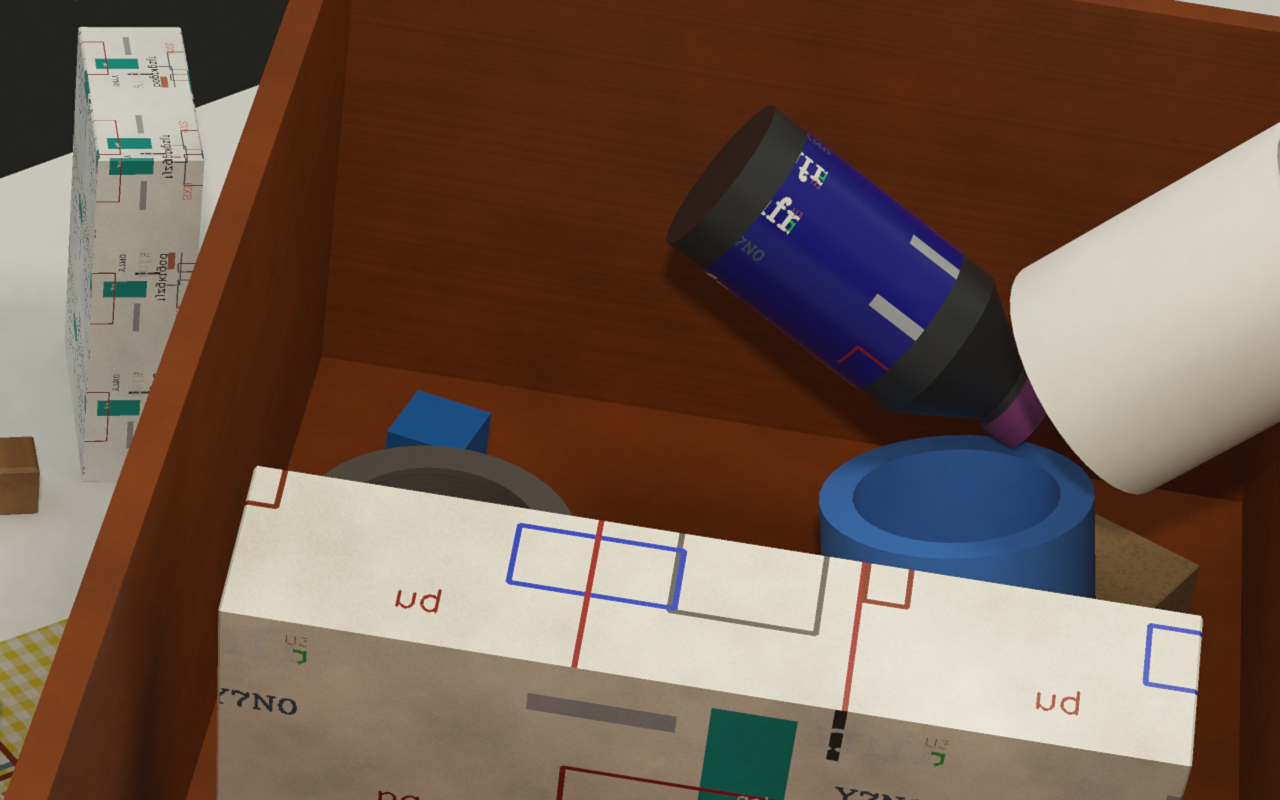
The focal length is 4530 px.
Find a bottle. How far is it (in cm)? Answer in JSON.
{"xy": [855, 279], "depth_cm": 163.7}
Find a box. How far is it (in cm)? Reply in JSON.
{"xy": [127, 228], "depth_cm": 168.9}
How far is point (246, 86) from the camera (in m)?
3.38
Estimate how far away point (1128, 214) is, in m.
1.57
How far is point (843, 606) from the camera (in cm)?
141.2
